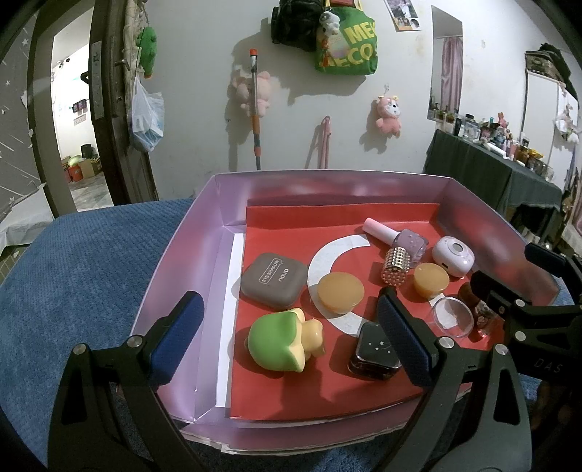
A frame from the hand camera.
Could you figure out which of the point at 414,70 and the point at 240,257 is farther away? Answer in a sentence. The point at 414,70 lies farther out.
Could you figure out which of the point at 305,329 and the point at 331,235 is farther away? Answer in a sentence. The point at 331,235 lies farther out.
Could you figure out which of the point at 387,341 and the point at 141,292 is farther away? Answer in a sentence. The point at 141,292 lies farther out.
